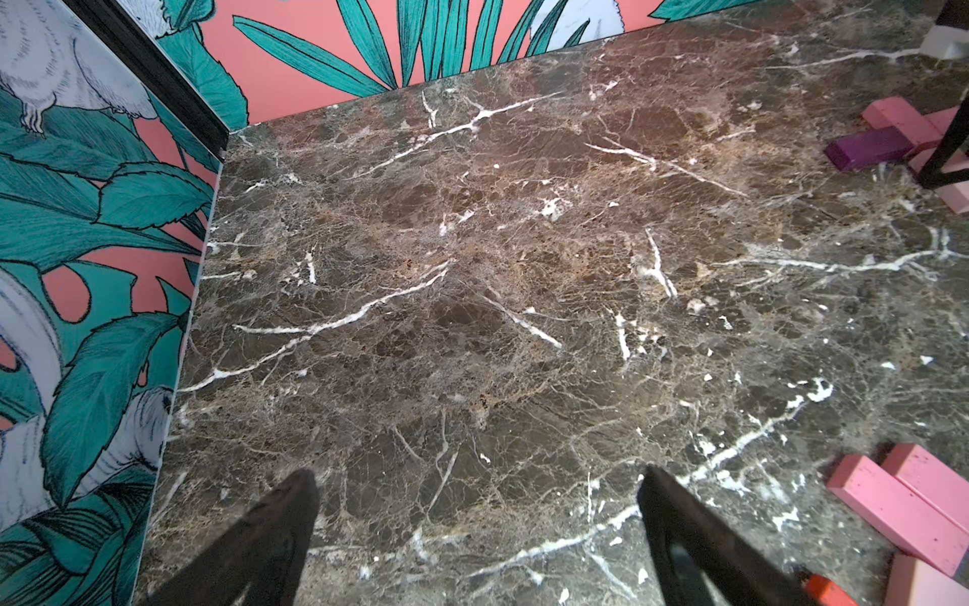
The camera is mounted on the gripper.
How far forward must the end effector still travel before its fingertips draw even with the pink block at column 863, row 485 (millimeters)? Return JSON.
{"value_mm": 83}
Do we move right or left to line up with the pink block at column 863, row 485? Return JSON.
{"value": "right"}
